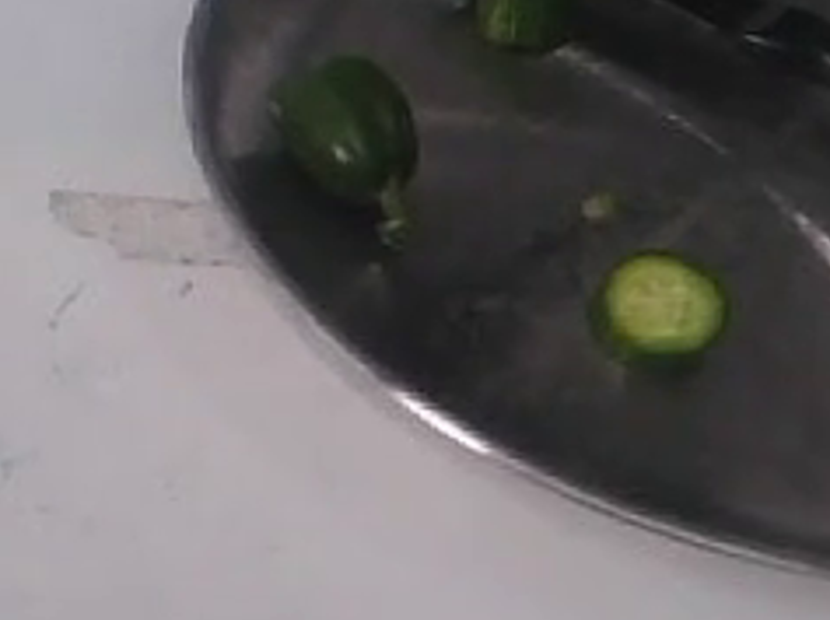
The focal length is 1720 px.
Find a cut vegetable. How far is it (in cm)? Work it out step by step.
Pixel: (656, 313)
Edges: (593, 308), (726, 308)
Apparent size = 726 - 593 = 133 px
True size ≈ 2.5 cm
Depth = focal length · true size / apparent size = 1720 · 2.5 / 133 = 32.3 cm
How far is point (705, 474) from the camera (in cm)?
31.7
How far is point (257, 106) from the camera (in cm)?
38.2
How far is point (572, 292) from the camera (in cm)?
35.0
